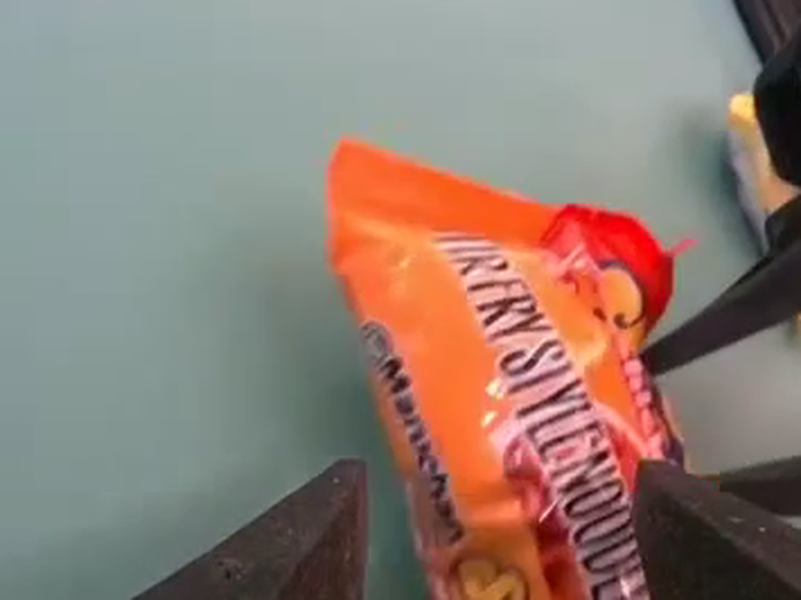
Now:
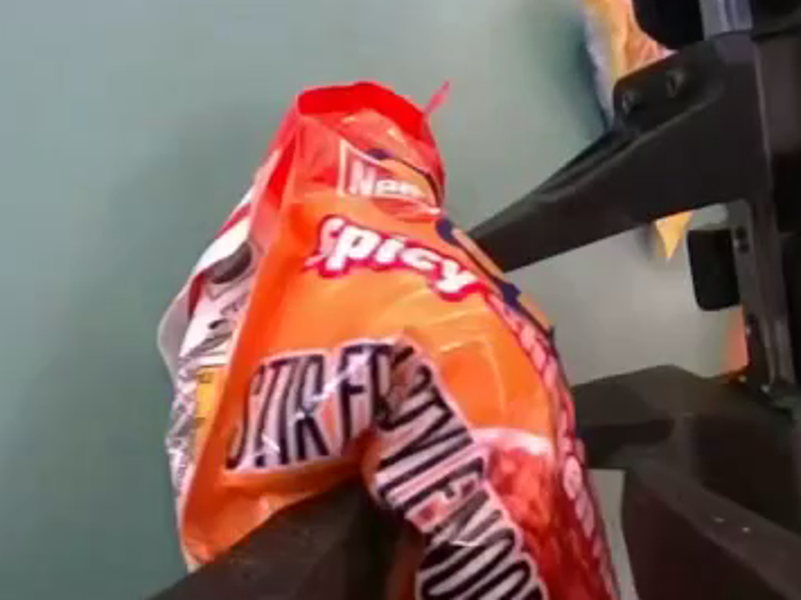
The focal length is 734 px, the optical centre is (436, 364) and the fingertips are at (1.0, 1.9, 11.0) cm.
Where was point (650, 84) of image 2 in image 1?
[795, 211]
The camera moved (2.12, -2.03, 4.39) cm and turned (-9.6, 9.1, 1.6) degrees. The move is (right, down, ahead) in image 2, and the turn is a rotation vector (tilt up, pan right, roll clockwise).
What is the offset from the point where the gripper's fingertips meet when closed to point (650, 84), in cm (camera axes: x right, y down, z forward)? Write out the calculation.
Match in image 1: (795, 211)
Lens distortion: too large to triangulate
Depth by eye ≈ 13.5 cm
Right of the camera = (x - centre x) × depth / focal length = (650 - 436) × 13.5 / 734 = 3.9 cm
Down from the camera = (y - centre y) × depth / focal length = (84 - 364) × 13.5 / 734 = -5.1 cm
From the fingertips = (right, down, depth) - fingertips = (3.9, -5.1, 13.5) - (1.0, 1.9, 11.0) = (2.9, -7.0, 2.5) cm
If I closed now, would that point be between the fingertips? no
